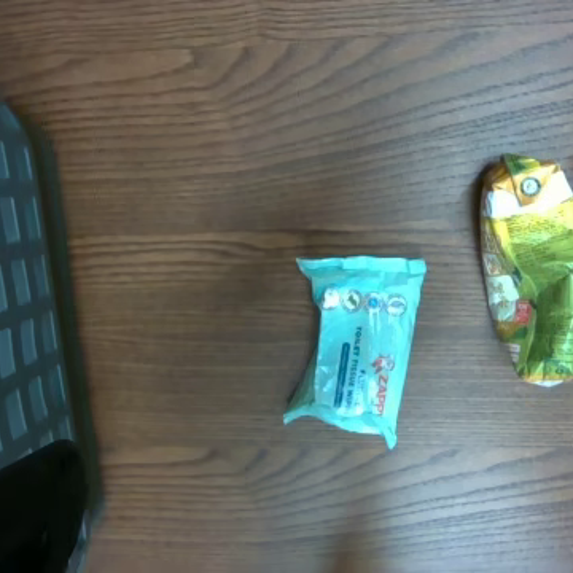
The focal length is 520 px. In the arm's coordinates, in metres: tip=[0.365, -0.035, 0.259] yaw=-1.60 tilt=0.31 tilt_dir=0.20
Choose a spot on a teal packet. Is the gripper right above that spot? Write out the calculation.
Teal packet: at (366, 287)
Where the gripper would land: (374, 282)
Error right in the picture ≈ -0.005 m
Error up in the picture ≈ -0.004 m
Picture right, in the arm's axes = (cos(yaw), sin(yaw)) = (cos(-1.60), sin(-1.60)) = (-0.029, -1.000)
Picture up, in the arm's axes = (-sin(yaw), cos(yaw)) = (1.000, -0.029)
Move = error right · picture right + error up · picture up = -0.005 · (-0.029, -1.000) + (-0.004) · (1.000, -0.029) = (-0.004, 0.005) m
Goal = tip + move = (0.365, -0.035) + (-0.004, 0.005) = (0.361, -0.030) m
Length of the move = √((-0.004)² + 0.005²) = 0.006 m
Lined up (within 0.02 m)? 0.006 < 0.02, so yes
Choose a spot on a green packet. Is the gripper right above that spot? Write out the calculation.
Green packet: at (532, 217)
Where the gripper would land: (374, 282)
Error right in the picture ≈ 0.090 m
Error up in the picture ≈ 0.045 m
Picture right, in the arm's axes = (cos(yaw), sin(yaw)) = (cos(-1.60), sin(-1.60)) = (-0.029, -1.000)
Picture up, in the arm's axes = (-sin(yaw), cos(yaw)) = (1.000, -0.029)
Move = error right · picture right + error up · picture up = 0.090 · (-0.029, -1.000) + 0.045 · (1.000, -0.029) = (0.042, -0.091) m
Goal = tip + move = (0.365, -0.035) + (0.042, -0.091) = (0.407, -0.126) m
Length of the move = √(0.042² + (-0.091)²) = 0.100 m
Lined up (within 0.02 m)? 0.100 ≥ 0.02, so no
